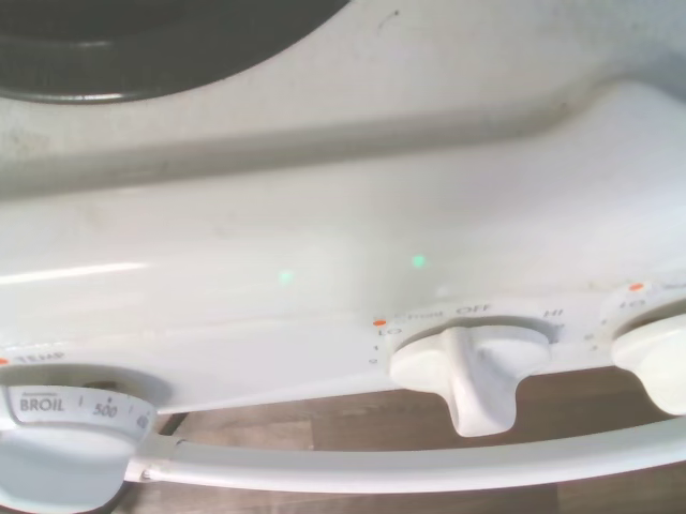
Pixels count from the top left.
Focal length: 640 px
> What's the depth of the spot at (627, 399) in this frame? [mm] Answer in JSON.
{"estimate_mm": 1068}
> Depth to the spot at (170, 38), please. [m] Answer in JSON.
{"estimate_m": 0.152}
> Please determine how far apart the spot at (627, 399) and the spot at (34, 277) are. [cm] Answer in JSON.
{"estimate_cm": 108.4}
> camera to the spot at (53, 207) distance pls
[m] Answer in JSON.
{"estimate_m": 0.145}
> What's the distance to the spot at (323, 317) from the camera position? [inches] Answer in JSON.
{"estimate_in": 6.7}
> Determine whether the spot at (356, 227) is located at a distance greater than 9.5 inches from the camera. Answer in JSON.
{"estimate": false}
